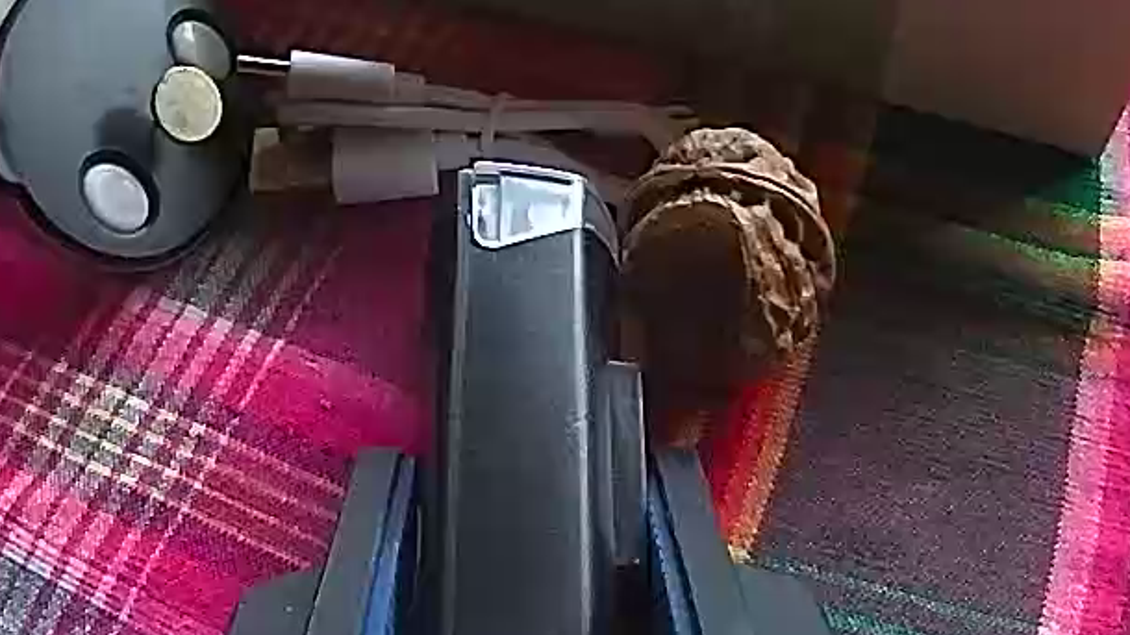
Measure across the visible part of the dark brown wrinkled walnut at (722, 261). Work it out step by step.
Real span ~ 2.8 cm
Endpoints: (681, 141), (762, 374)
Span in pixels = sqrt((762 - 681)**2 + (374 - 141)**2) = 247 px
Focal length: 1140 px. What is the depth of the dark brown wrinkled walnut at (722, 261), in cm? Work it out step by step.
Depth = focal length * real span / span in pixels = 1140 * 2.8 / 247 = 12.9 cm
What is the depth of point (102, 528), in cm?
12.9
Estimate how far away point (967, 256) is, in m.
0.147
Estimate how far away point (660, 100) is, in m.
0.168
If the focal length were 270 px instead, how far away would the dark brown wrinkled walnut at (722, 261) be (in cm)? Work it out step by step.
Depth = focal length * real span / span in pixels = 270 * 2.8 / 247 = 3.1 cm
